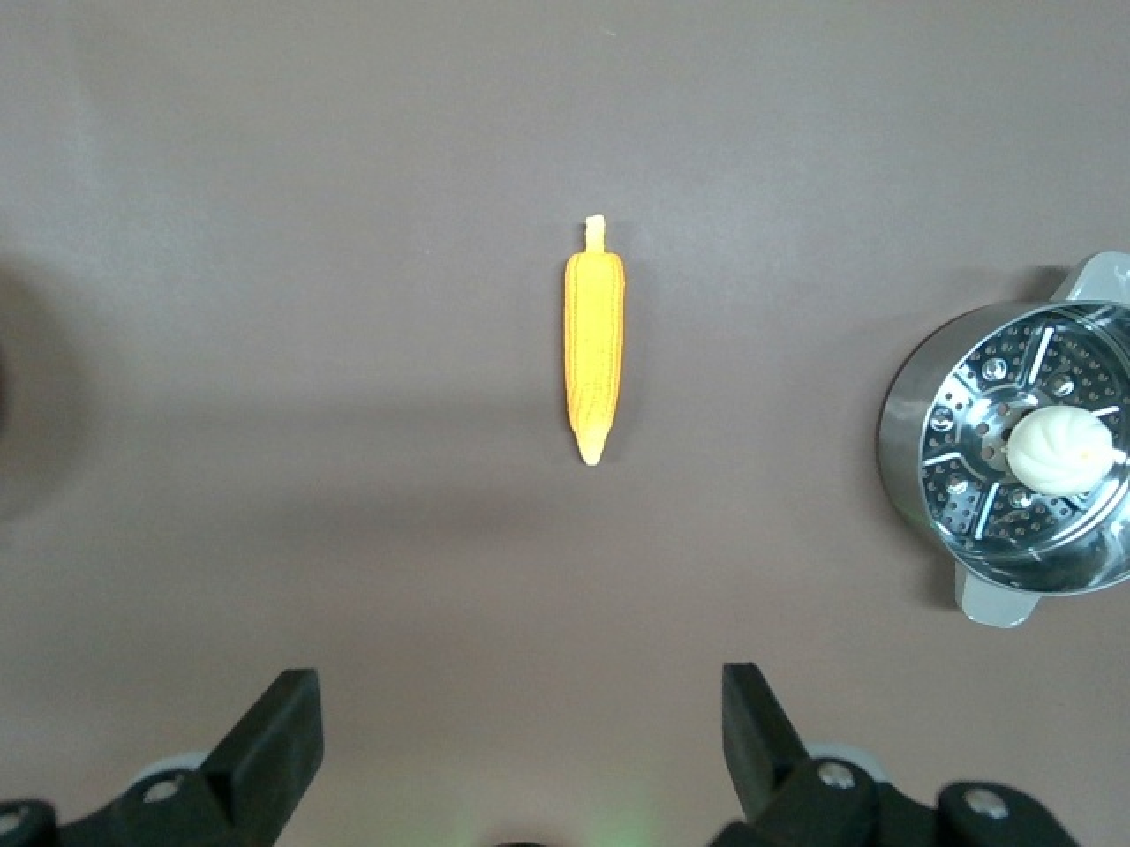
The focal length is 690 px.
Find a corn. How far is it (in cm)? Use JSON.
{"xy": [595, 353], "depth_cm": 56.4}
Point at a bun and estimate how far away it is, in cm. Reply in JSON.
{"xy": [1060, 443], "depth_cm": 57.0}
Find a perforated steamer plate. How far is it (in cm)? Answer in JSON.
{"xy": [989, 503], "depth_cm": 61.7}
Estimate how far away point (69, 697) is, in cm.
67.4
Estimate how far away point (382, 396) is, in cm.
61.2
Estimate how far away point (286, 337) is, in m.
0.605
